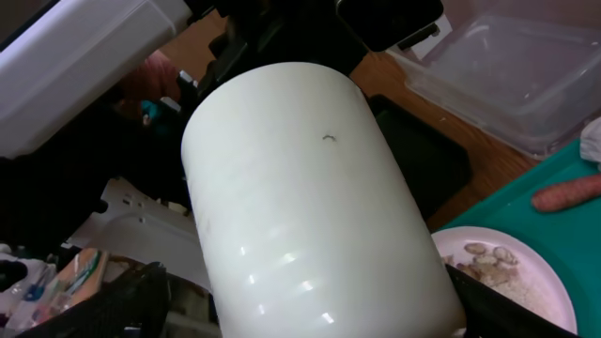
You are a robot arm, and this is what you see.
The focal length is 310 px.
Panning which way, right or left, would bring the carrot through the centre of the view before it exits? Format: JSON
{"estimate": "right"}

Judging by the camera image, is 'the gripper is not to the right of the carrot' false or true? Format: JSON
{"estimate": "true"}

